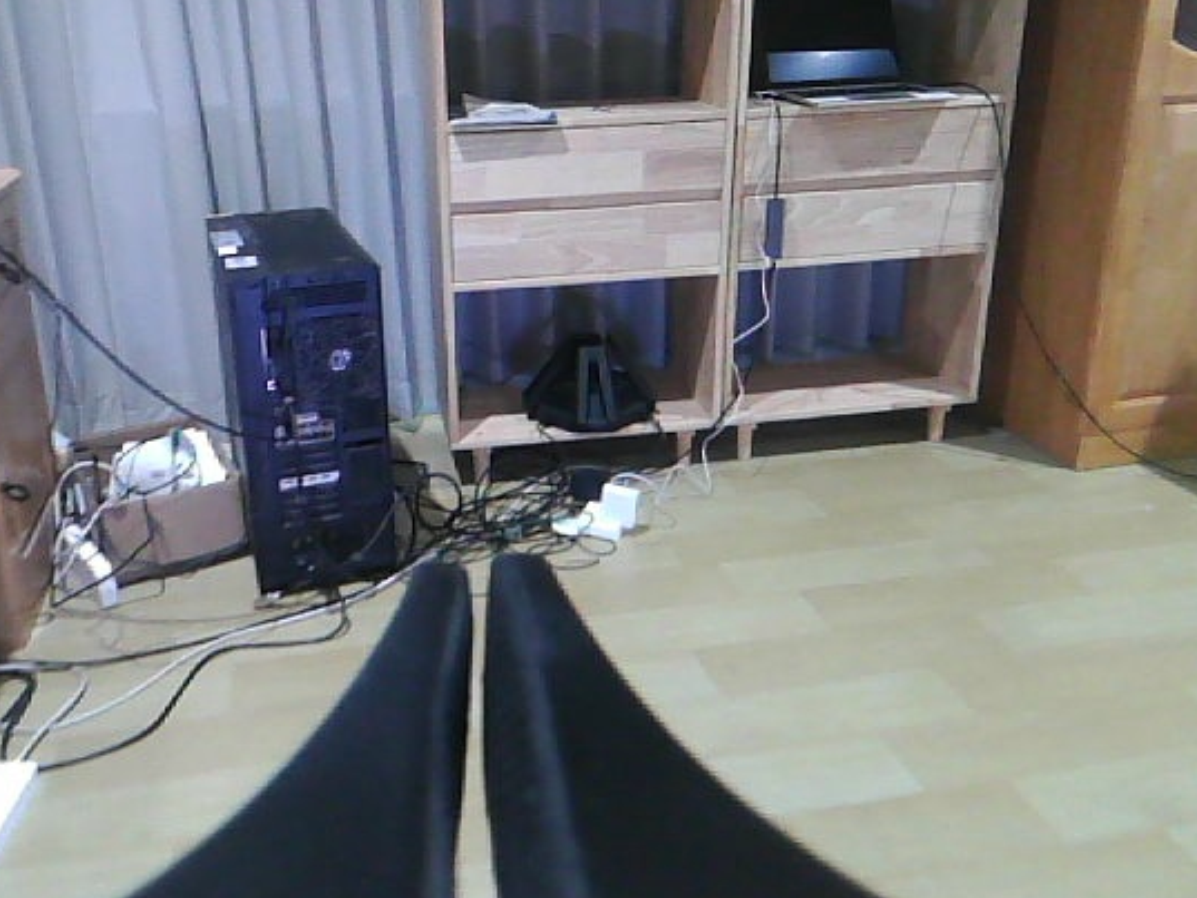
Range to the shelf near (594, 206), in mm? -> 2166 millimeters
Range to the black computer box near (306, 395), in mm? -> 1855 millimeters
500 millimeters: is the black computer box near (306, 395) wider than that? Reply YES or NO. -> NO
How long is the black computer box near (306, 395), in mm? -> 736 millimeters
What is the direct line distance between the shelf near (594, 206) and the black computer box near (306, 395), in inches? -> 27.6 inches
